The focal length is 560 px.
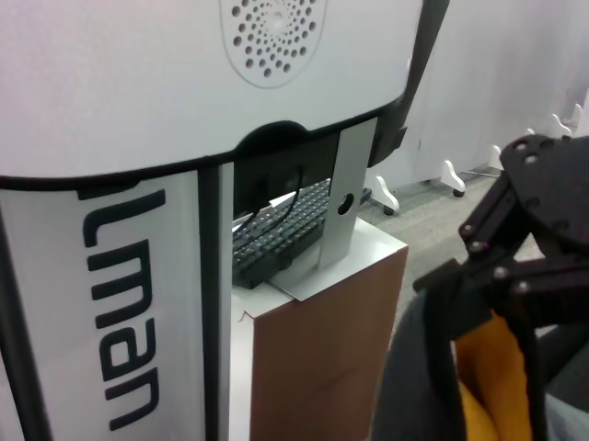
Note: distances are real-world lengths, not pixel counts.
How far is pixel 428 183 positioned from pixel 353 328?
1550mm

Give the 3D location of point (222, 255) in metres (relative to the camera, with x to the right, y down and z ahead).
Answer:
(-0.064, 0.028, 0.453)

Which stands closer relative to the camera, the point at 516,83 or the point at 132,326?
the point at 132,326

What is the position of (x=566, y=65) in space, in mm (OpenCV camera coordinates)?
(1246, -735, 2639)

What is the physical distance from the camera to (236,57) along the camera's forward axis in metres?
0.201

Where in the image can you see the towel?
(460, 368)

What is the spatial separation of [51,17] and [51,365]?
10.86 inches

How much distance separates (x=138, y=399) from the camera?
432 mm

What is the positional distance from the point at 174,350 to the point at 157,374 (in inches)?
0.84

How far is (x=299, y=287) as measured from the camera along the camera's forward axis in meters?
0.884

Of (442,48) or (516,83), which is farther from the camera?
(516,83)

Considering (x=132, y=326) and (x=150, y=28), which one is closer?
(x=150, y=28)

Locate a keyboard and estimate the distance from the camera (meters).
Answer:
[277, 239], 0.920 meters

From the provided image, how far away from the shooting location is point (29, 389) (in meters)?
0.369

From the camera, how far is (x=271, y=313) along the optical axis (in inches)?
32.81

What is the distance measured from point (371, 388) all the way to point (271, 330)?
424mm

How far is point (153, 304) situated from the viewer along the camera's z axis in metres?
0.405

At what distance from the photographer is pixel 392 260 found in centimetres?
100.0

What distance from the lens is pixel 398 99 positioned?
28.6cm
